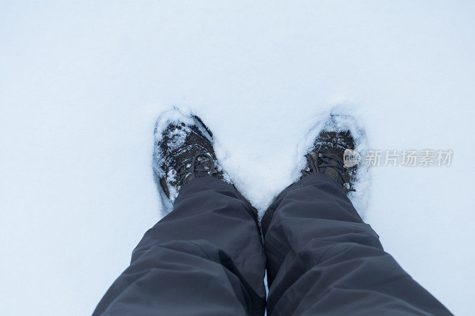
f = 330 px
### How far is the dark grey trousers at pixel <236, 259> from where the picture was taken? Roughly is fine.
The dark grey trousers at pixel <236, 259> sits about 45 centimetres away.

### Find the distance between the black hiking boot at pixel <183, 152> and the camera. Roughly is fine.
That's 70 centimetres.

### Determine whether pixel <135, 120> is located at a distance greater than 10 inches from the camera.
yes

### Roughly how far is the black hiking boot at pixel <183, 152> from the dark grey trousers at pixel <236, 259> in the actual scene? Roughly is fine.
Just about 31 centimetres.

